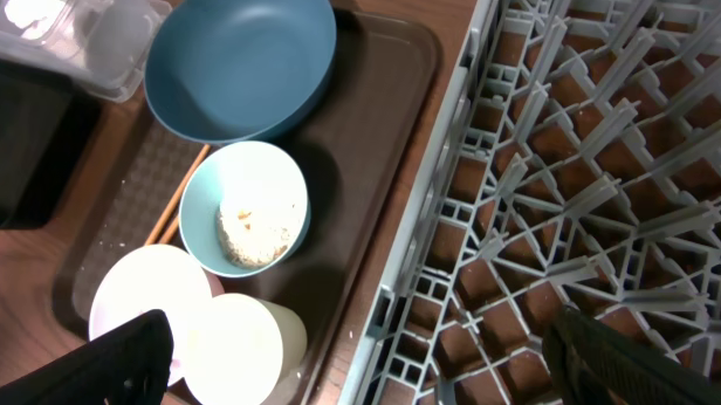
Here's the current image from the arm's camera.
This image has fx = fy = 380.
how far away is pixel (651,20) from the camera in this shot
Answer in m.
Roughly 0.33 metres.
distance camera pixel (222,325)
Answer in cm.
Roughly 26 centimetres.
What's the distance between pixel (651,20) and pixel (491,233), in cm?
Roughly 24 centimetres.
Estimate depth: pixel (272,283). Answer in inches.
Roughly 14 inches.
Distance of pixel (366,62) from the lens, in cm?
Roughly 39 centimetres.
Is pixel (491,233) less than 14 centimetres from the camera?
No.
